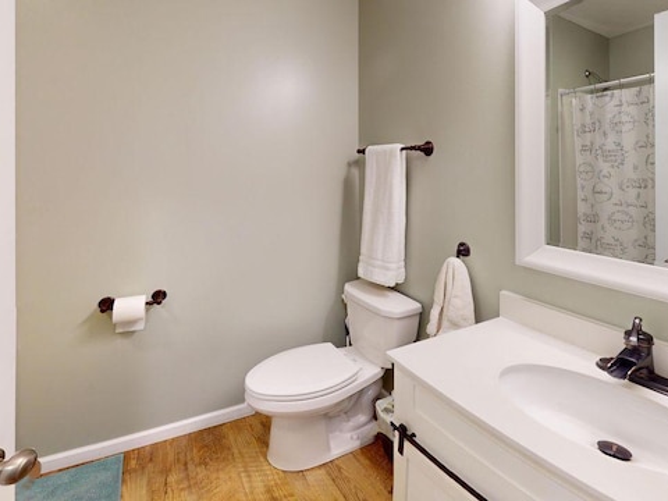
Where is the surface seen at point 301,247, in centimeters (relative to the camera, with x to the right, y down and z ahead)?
(-19, -2, 212)

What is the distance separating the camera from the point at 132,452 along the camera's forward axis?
5.83 ft

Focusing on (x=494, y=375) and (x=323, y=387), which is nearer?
(x=494, y=375)

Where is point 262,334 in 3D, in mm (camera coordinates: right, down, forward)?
(-395, 463, 2063)

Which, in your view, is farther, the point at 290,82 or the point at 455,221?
the point at 290,82

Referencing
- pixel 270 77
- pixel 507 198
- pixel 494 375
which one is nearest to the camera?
pixel 494 375

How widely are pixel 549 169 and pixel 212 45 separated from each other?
159 cm

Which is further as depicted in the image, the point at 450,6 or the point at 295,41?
the point at 295,41

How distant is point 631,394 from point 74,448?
2.12m

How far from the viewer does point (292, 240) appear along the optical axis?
2.09 meters

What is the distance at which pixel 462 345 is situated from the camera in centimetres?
114

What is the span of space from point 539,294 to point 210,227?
1.47 metres

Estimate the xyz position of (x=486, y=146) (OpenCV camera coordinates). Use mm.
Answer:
(572, -390, 1413)

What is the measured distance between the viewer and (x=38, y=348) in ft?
5.23

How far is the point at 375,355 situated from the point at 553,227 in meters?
0.96

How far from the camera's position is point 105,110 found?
1.62 metres

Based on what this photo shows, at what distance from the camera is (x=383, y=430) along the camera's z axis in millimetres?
1805

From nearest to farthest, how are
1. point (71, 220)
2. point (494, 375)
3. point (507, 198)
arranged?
point (494, 375) < point (507, 198) < point (71, 220)

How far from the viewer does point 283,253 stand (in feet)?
6.80

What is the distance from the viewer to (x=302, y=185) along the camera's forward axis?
2.09 meters

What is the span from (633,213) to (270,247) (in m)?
1.54

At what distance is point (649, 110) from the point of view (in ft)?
3.28

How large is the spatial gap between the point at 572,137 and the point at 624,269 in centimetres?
44
